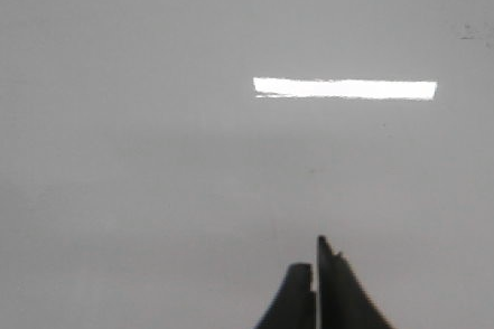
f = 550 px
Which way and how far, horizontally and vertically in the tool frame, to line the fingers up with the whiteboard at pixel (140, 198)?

11.4 centimeters to the left and 8.2 centimeters down.

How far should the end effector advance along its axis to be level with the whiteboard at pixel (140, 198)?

22.4 centimeters.

